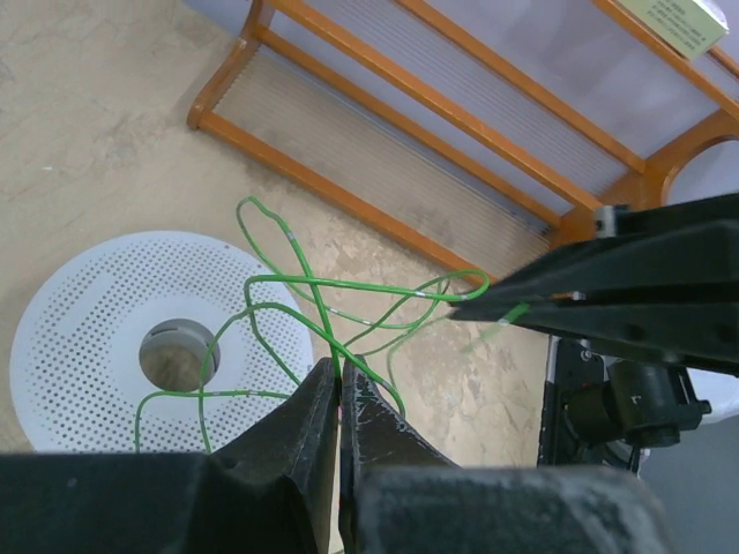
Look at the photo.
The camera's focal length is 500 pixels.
The camera sees the point at [567, 471] at a depth of 3.3 cm.
The depth of the point at [173, 201] is 47.1 cm.
The estimated distance from the point at [173, 201] to the point at [298, 476] is 45.4 cm.
The distance between the lens and the point at [298, 476] is 6.4 cm.
As far as I can tell, the point at [515, 158] is 48.8 cm from the camera.
Comparing how far the point at [37, 264] and the point at [273, 231] are from the camera, the farther is the point at [273, 231].
